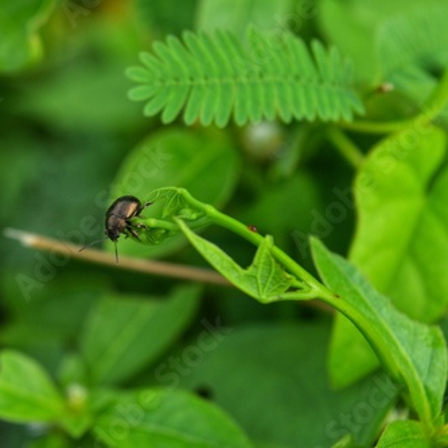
1. Report the depth value at the green leaf near 245,80.
(1) 27 centimetres
(2) 15 centimetres
(3) 9 centimetres
2
2. How wide is the green leaf near 245,80, so I know how far to open the claw, in centimeters? A rough figure will do.
1 centimetre
3. How far away does the green stem near 257,242 sit from the point where this was shot?
(1) 7 centimetres
(2) 13 centimetres
2
